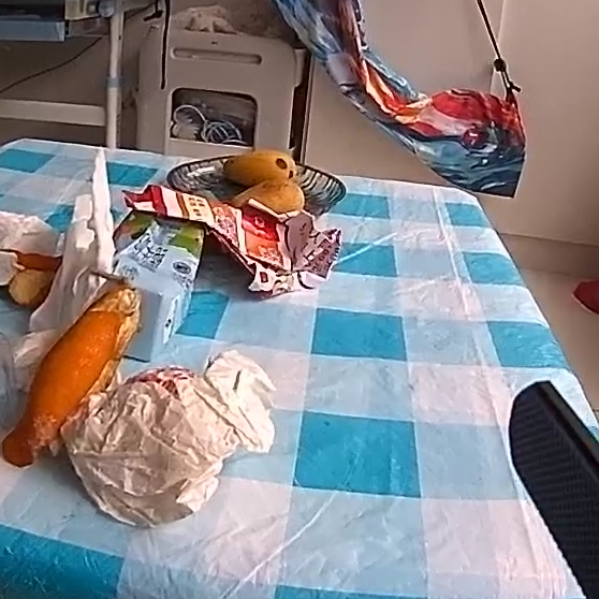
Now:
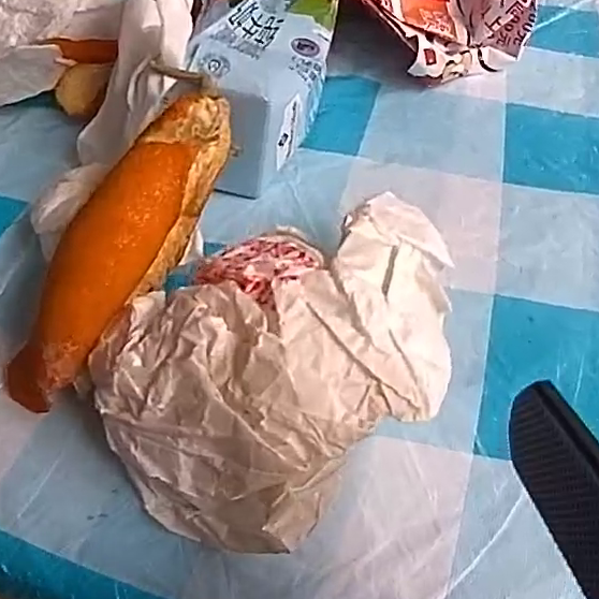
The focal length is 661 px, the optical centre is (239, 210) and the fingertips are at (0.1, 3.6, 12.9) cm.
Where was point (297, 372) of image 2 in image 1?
[192, 418]
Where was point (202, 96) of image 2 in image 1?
[125, 288]
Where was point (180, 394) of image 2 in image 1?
[126, 434]
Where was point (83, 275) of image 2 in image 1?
[59, 379]
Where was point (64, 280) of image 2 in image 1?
[46, 383]
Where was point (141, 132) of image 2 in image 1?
[87, 306]
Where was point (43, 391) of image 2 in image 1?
[31, 447]
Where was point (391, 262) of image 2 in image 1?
[237, 377]
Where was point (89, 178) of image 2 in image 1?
[47, 336]
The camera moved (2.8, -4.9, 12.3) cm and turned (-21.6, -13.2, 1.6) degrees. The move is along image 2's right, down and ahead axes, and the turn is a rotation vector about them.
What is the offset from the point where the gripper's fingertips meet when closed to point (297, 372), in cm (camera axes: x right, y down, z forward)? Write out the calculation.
Same point in image 1: (192, 418)
Lens distortion: small
With the camera's turn undone = (192, 418) rotated by (21.6, 13.2, -1.6) degrees = (348, 161)
Shift in y = 161 - 372 = -211 px
Pixels from centre = 161 - 210 = -49 px
Depth = (focal length * move down - pixels from centre * move ahead) / shift = (661 * (-4.9) - (-49) * 12.3) / (-211) = (-3238.9 - (-602.7)) / (-211) = -2636.2 / (-211) = 12.5 cm
Right of the camera = (x - centre x) * depth / focal length = (297 - 239) * 12.5 / 661 = 1.1 cm
Down from the camera = (y - centre y) * depth / focal length = (372 - 210) * 12.5 / 661 = 3.1 cm
From the fingertips = (right, down, depth) - fingertips = (1.1, 3.1, 12.5) - (0.1, 3.6, 12.9) = (1.0, -0.5, -0.4) cm
Is that point where the fingertips would close? yes
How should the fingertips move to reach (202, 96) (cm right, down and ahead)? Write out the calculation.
Same point in image 1: (125, 288)
Lens distortion: small
With the camera's turn undone = (125, 288) rotated by (21.6, 13.2, -1.6) degrees = (278, 35)
Shift in x = 278 - 202 = 76 px
Pixels from centre = 278 - 239 = 39 px
Depth = (focal length * move right - pixels from centre * move ahead) / shift = (661 * 2.8 - 39 * 12.3) / 76 = (1850.8 - 479.7) / 76 = 1371.1 / 76 = 18.0 cm
Right of the camera = (x - centre x) * depth / focal length = (202 - 239) * 18.0 / 661 = -1.0 cm
Down from the camera = (y - centre y) * depth / focal length = (96 - 210) * 18.0 / 661 = -3.1 cm
From the fingertips = (right, down, depth) - fingertips = (-1.0, -3.1, 18.0) - (0.1, 3.6, 12.9) = (-1.1, -6.7, 5.1) cm
Is that point where the fingertips would close? no
